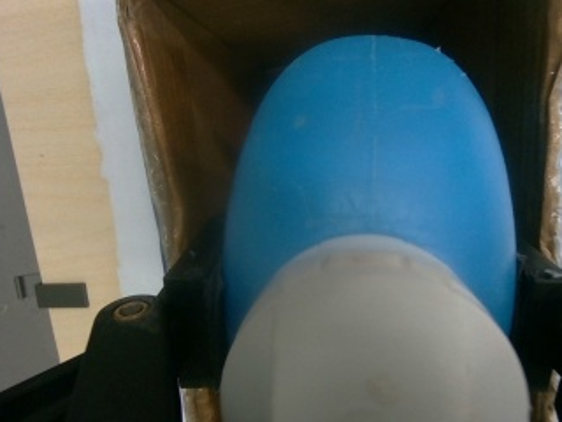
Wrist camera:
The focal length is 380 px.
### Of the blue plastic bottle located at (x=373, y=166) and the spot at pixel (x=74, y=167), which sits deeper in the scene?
The spot at pixel (x=74, y=167)

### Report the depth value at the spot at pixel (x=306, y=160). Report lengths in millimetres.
About 74mm

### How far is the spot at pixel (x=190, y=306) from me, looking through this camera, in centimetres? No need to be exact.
About 7cm

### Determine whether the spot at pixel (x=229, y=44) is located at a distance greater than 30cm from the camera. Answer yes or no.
No

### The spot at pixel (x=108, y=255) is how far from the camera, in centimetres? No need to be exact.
About 31cm

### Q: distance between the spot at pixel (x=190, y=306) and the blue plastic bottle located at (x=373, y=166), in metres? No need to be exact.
About 0.04m

